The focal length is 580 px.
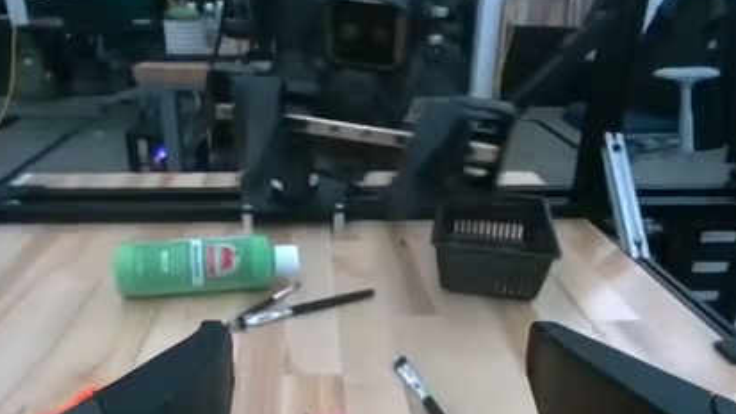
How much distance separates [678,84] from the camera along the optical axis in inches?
94.62

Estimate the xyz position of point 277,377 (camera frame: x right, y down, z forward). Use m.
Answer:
(-0.067, 0.124, 0.412)

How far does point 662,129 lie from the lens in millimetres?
2476

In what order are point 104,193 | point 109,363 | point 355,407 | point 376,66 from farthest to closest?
1. point 104,193
2. point 109,363
3. point 355,407
4. point 376,66

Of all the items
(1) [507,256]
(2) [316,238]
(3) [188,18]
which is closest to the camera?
(1) [507,256]

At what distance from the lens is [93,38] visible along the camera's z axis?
11.085ft

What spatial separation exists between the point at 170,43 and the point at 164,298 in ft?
5.186

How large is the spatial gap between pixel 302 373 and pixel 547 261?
9.14 inches

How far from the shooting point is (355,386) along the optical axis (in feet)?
1.334

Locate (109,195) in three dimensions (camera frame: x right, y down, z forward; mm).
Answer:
(-315, -14, 689)

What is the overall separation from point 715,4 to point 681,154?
0.616 metres

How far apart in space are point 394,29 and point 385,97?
0.039 metres

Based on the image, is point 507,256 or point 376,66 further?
point 507,256

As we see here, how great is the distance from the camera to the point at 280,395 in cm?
39.5

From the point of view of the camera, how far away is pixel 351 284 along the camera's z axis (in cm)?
54.5

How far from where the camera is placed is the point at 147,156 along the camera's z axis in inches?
91.03

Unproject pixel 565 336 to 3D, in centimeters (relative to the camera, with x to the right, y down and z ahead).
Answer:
(3.3, 2.2, 9.8)

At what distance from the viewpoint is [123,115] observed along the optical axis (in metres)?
3.647

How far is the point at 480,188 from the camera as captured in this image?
0.351 m

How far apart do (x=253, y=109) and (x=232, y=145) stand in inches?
2.24

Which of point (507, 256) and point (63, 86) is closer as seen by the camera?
point (507, 256)

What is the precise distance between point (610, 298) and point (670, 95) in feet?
7.315
